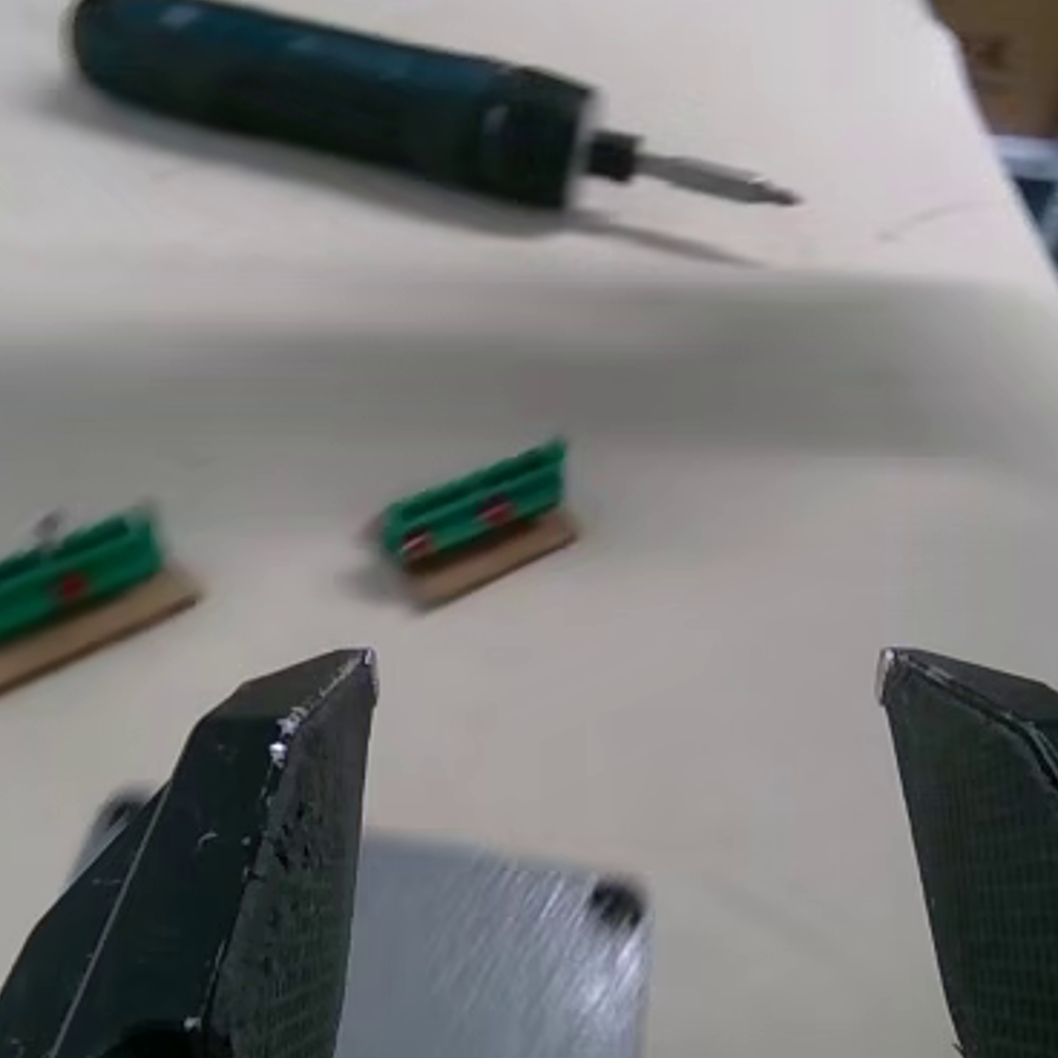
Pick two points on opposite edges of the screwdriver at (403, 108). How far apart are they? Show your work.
True size ≈ 23.8 cm
Edge pixels: (73, 32), (798, 199)
Apparent size = √((798 - 73)² + (199 - 32)²) = 744 px
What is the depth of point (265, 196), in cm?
34.2
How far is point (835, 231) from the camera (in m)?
0.368
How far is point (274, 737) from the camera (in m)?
0.073
